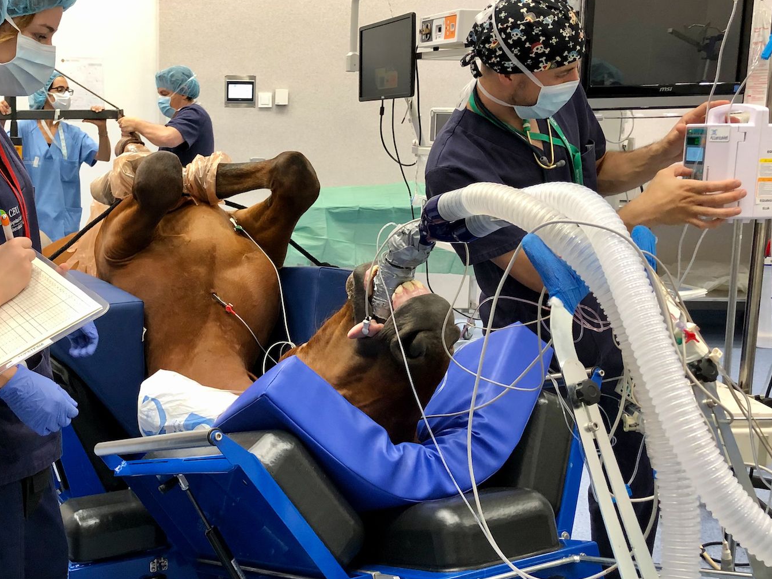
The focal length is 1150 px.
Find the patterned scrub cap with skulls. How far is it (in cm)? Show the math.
Location: (526, 33)
Endpoints: (465, 45), (580, 23)
Size in pixels = sqrt((580 - 465)**2 + (45 - 23)**2) = 117 px
Real size ~ 24.4 cm
Depth = focal length * real size / size in pixels = 1150 * 24.4 / 117 = 239.8 cm
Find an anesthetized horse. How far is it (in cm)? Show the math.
Location: (243, 289)
Endpoints: (111, 213), (436, 382)
Size in pixels = sqrt((436 - 111)**2 + (382 - 213)**2) = 366 px
Real size ~ 99.0 cm
Depth = focal length * real size / size in pixels = 1150 * 99.0 / 366 = 311.1 cm
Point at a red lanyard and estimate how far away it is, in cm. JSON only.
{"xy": [2, 162], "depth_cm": 200.4}
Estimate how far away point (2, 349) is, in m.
1.66
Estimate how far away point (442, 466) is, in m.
2.16
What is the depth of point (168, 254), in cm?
314.9
